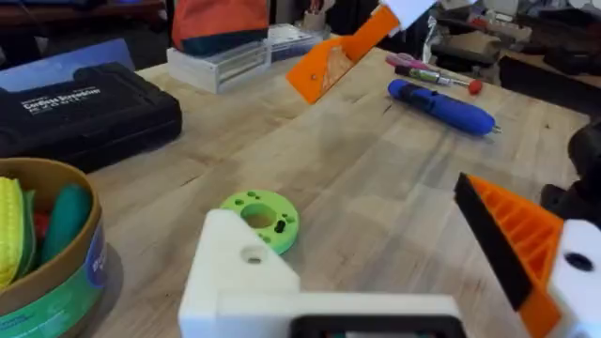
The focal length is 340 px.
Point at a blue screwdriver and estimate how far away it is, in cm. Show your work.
Position in the image: (460, 114)
Edge pixels: (388, 86), (500, 131)
Apparent size = √((500 - 388)² + (131 - 86)²) = 121 px
Actual size ≈ 22.5 cm
Distance from the camera = focal length · actual size / apparent size = 340 · 22.5 / 121 = 63.2 cm
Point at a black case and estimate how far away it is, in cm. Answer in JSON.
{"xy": [86, 121], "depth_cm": 39.0}
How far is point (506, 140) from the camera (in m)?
0.618
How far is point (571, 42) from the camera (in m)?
1.580
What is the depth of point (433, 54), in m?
1.321
